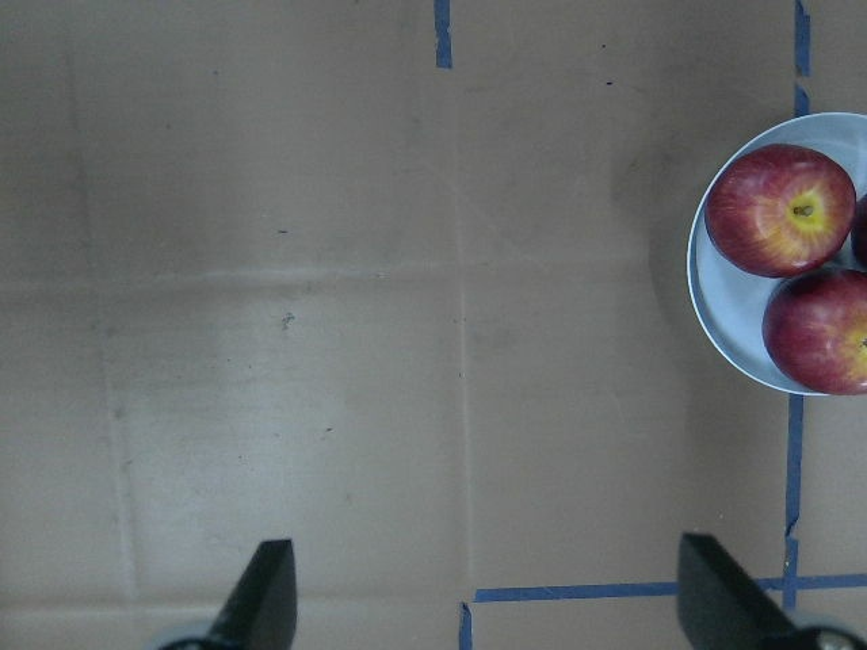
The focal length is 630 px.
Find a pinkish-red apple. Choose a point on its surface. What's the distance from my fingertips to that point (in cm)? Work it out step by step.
Where the fingertips would meet: at (483, 553), depth ~ 16.0 cm
Pinkish-red apple: at (780, 203), depth ~ 35.3 cm
Ahead = object depth - fingertip depth = 35.3 - 16.0 = 19.3 cm
Right of the fingertips ~ 18.2 cm
Down from the fingertips ~ -12.7 cm
Straight-line distance = sqrt(ahead**2 + right**2 + down**2) = sqrt(19.3**2 + 18.2**2 + (-12.7)**2) = 29.4 cm
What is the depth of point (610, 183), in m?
0.422
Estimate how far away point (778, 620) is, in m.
0.111
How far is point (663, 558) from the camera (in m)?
0.454
